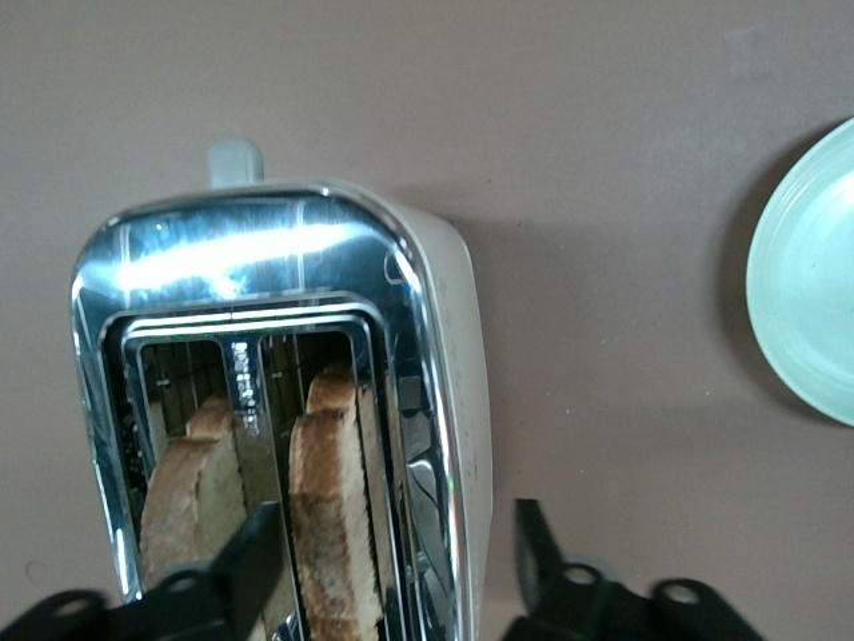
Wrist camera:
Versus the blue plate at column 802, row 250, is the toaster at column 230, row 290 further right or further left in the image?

left

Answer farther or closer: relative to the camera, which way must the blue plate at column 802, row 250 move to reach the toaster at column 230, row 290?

closer

